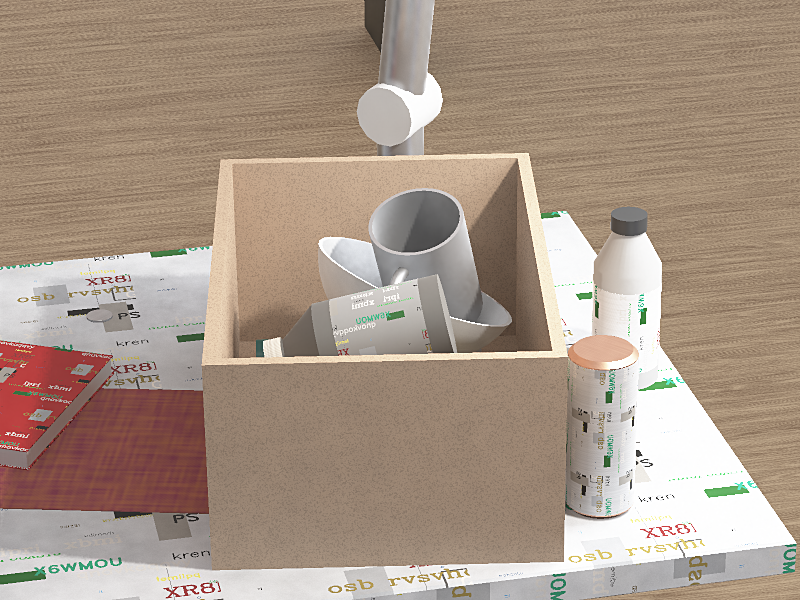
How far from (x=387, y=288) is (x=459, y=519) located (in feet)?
0.596

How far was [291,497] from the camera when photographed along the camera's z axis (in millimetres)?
1857

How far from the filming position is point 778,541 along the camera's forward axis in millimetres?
1910

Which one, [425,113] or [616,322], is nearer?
[616,322]

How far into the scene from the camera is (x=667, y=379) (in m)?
2.147

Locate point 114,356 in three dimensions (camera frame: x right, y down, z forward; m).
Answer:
(-0.246, 0.049, 2.197)

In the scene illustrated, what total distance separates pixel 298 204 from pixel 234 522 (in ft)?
1.259

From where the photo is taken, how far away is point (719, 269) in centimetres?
439.3

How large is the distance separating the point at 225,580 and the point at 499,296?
0.447 metres

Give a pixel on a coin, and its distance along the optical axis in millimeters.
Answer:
(99, 316), 2264 millimeters

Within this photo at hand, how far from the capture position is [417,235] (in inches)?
81.94

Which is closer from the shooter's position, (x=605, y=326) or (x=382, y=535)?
(x=382, y=535)

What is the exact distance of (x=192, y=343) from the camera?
2.218 metres

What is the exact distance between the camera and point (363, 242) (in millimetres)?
2103

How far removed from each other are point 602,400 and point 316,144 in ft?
10.074

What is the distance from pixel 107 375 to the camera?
2.156 meters

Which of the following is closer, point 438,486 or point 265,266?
point 438,486

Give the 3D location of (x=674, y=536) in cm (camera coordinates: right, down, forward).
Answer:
(20.6, 17.8, 191.8)
